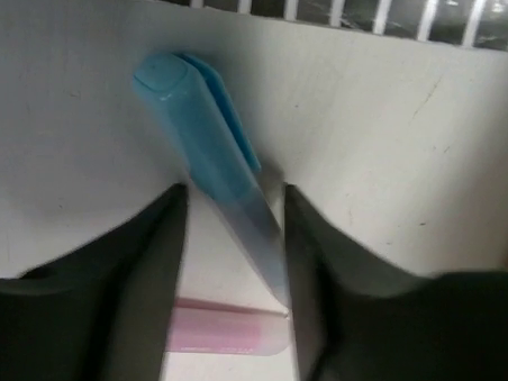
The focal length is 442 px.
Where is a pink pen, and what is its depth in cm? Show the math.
Pixel: (219, 331)
Endpoints: (227, 353), (228, 305)
Apparent span = √((228 - 227)² + (353 - 305)²) = 48 px
True span ≈ 2.1 cm
Distance from the camera = focal length · true span / apparent span = 442 · 2.1 / 48 = 19.3 cm
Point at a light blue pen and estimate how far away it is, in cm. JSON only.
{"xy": [212, 154], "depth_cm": 11.1}
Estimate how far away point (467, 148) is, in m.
0.158
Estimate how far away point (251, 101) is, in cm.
12.9
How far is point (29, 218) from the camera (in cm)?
14.7
